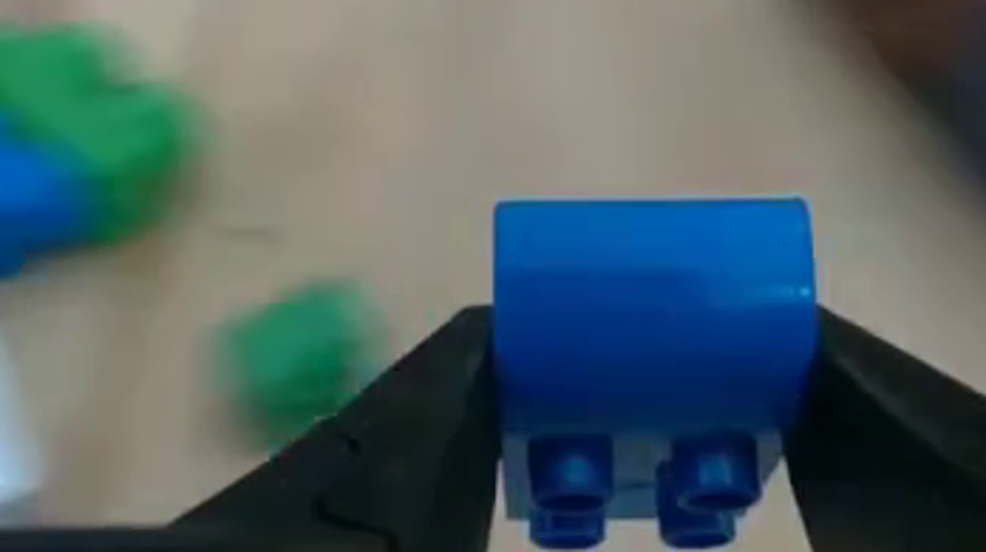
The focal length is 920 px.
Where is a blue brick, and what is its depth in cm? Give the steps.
Pixel: (653, 363)
Edge pixels: (497, 373), (808, 373)
Size in pixels = 808 - 497 = 311 px
Real size: about 3.1 cm
Depth = focal length * real size / size in pixels = 920 * 3.1 / 311 = 9.2 cm
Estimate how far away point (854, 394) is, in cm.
8.1
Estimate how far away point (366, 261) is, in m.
0.25
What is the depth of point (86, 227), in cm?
22.9
